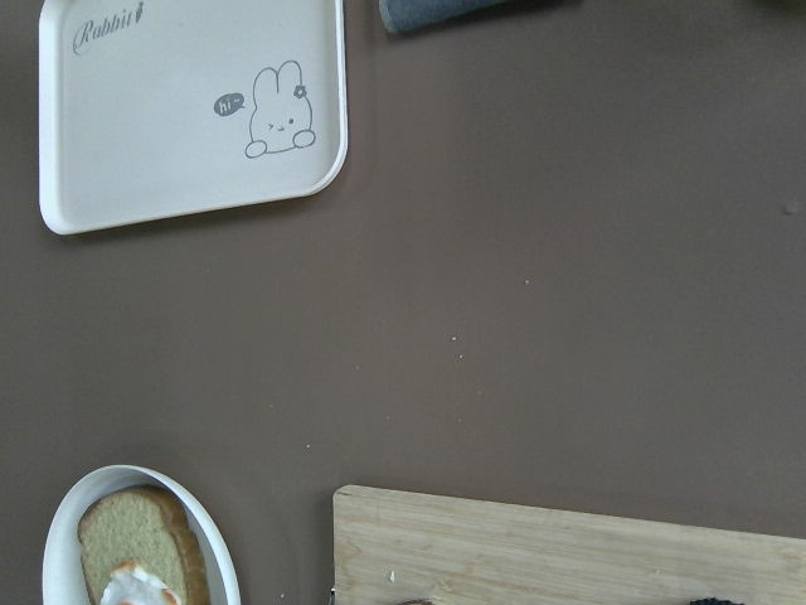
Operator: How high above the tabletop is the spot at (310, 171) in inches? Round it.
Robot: Its height is 0 in.
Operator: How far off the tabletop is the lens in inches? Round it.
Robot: The camera is at 13 in.
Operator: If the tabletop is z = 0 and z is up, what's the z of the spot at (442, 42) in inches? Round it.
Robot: Its height is 0 in.
